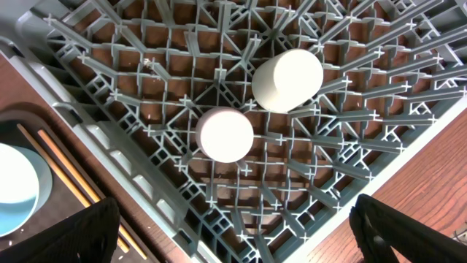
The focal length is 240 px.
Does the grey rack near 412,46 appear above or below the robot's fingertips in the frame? In the frame, the grey rack near 412,46 is above the robot's fingertips.
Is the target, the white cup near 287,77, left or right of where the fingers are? Right, that's it.
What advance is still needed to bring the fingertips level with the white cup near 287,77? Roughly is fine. 19 centimetres from the fingertips.
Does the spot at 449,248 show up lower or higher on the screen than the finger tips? In the camera image, the spot at 449,248 appears lower than the finger tips.
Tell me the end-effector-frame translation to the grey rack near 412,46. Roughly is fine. The TCP reaches the grey rack near 412,46 after a tool-frame translation of 28 centimetres to the right, 4 centimetres up and 32 centimetres forward.
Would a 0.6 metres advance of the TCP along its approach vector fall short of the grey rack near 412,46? No
